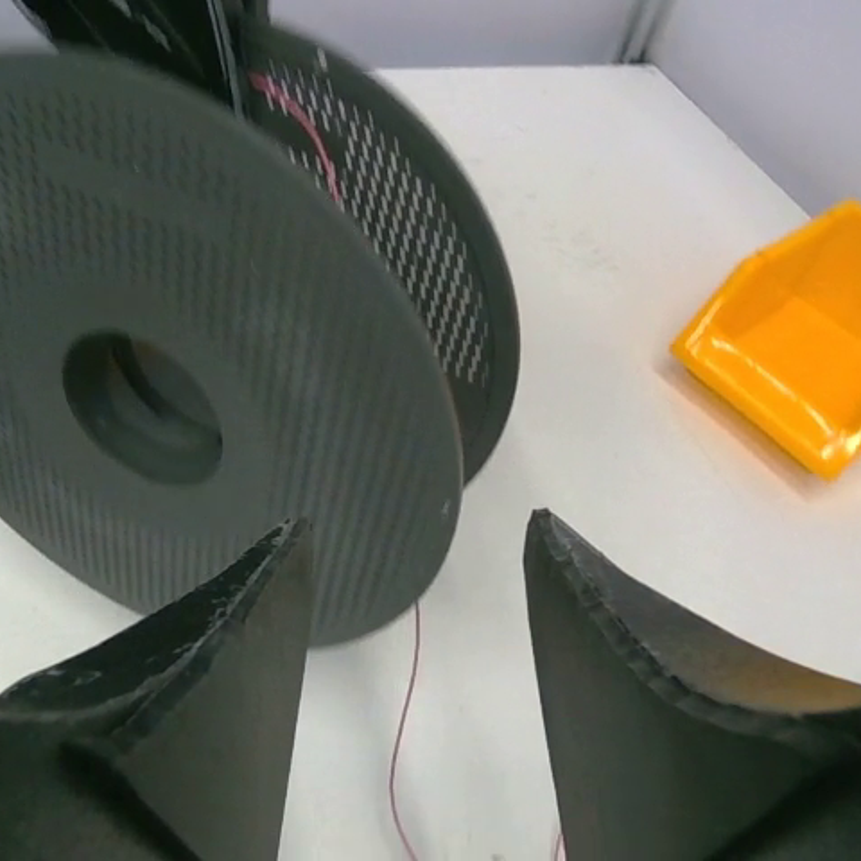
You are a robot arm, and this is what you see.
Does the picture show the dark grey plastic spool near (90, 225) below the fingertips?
no
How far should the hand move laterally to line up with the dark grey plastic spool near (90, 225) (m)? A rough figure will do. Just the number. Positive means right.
-0.09
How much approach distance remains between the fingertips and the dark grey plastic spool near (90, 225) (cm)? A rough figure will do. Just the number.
9
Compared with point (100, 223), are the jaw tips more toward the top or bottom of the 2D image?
bottom
